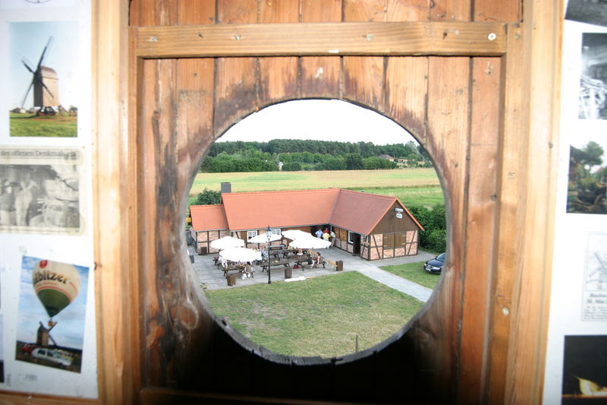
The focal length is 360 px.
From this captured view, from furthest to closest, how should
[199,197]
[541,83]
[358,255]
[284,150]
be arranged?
1. [284,150]
2. [199,197]
3. [358,255]
4. [541,83]

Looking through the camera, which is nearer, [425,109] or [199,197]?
[425,109]

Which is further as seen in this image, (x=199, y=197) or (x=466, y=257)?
(x=199, y=197)

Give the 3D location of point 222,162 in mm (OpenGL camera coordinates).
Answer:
(-10567, 5259, -47719)

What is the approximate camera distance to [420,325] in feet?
4.26

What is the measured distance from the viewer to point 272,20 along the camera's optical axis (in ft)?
3.88

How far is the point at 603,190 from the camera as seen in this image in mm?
1110

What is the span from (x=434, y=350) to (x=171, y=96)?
4.16 ft

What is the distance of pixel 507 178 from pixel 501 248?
0.72 ft

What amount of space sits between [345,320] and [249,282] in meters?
6.21

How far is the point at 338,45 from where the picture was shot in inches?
45.4

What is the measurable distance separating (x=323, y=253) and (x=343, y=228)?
215cm

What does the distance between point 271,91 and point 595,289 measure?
119cm

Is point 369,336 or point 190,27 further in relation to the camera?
point 369,336

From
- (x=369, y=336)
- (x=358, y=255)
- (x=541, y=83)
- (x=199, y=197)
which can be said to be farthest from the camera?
(x=199, y=197)

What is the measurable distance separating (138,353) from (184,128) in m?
0.81

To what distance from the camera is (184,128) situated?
1.24 metres

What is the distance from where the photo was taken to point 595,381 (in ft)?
3.81

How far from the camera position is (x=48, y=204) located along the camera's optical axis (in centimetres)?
122

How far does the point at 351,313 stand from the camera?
47.0 ft

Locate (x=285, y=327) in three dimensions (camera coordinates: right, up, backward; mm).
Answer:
(-631, -4406, -12922)

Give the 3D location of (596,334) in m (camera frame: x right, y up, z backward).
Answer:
(0.93, -0.42, -1.15)

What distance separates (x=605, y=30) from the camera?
109 centimetres
